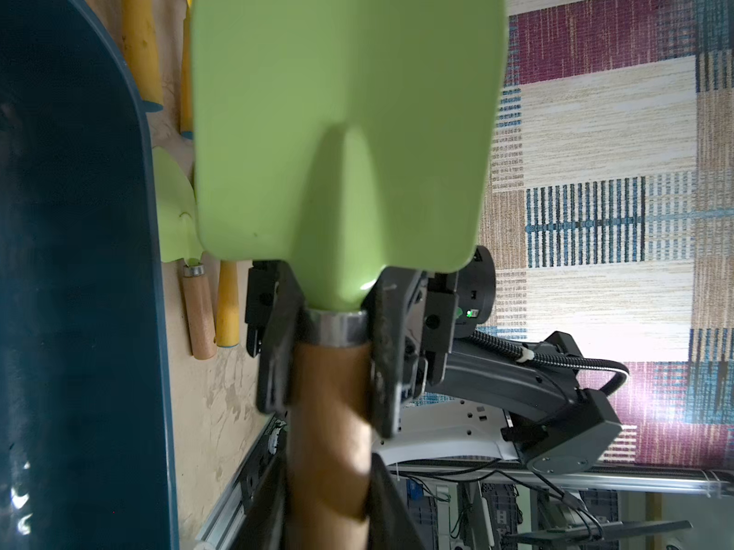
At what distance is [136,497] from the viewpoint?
154 millimetres

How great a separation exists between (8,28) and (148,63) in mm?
128

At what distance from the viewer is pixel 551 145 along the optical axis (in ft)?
2.055

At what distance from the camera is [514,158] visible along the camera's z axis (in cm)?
63.5

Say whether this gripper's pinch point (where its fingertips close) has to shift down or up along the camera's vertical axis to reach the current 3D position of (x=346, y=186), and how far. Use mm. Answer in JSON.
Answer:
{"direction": "up", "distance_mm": 64}

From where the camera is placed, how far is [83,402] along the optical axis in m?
0.150

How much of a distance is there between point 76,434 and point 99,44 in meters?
0.184

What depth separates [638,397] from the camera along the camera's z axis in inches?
26.44

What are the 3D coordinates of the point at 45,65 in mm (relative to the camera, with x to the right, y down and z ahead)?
(-149, -92, 124)

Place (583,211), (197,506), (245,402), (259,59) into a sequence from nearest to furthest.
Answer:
(259,59) → (197,506) → (245,402) → (583,211)

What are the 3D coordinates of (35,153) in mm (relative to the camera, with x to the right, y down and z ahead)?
(-173, -59, 139)

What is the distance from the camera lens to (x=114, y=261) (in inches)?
5.77

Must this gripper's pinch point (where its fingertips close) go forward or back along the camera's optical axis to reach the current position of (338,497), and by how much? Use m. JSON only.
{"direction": "back", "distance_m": 0.026}

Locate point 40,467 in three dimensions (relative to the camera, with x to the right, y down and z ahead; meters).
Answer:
(-0.171, 0.095, 0.144)

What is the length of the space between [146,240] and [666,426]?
2.998 ft

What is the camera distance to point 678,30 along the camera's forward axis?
58.5 centimetres

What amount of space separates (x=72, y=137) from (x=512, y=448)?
46.2 centimetres

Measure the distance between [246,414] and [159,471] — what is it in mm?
243

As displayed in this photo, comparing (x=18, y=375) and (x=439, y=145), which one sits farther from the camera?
(x=18, y=375)

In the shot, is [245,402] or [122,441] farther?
[245,402]

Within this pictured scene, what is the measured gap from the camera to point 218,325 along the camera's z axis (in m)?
0.293

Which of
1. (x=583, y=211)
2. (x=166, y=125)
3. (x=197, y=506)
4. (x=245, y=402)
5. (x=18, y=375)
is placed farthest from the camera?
(x=583, y=211)

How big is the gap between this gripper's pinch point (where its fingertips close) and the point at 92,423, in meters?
0.150

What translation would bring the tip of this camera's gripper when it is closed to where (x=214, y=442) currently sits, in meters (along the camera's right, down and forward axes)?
(-0.152, 0.118, 0.218)

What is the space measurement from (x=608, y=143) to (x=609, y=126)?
2.7 cm

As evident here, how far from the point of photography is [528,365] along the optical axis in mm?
323

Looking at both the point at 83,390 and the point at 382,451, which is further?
the point at 382,451
